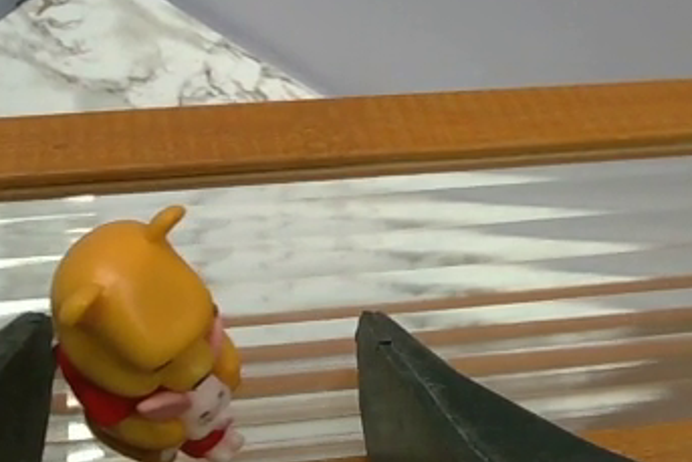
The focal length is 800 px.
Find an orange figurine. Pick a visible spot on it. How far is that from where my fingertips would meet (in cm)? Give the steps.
Where the fingertips would meet: pixel (203, 333), depth ≈ 14.9 cm
Orange figurine: pixel (146, 356), depth ≈ 11.2 cm
Forward = object depth − fingertip depth = 11.2 − 14.9 = -3.7 cm
Right of the fingertips ≈ -0.7 cm
Down from the fingertips ≈ -0.2 cm
Total distance = √(forward² + right² + down²) = √((-3.7)² + (-0.7)² + (-0.2)²) = 3.8 cm
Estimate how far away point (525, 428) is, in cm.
9.0
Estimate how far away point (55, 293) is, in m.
0.116
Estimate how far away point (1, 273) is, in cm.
17.0
